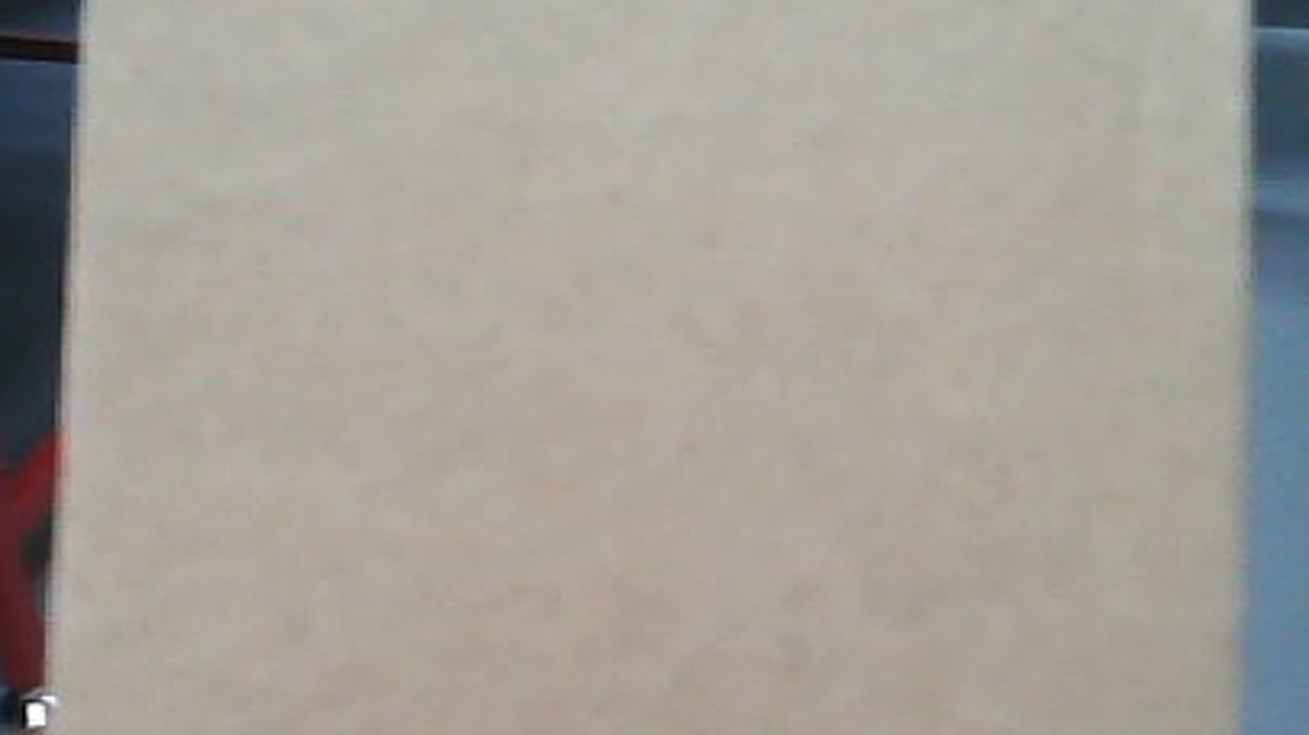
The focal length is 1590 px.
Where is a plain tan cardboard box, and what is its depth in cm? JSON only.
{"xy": [643, 481], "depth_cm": 6.9}
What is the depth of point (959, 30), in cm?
7.0
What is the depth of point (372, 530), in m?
0.069
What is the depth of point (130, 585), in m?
0.071
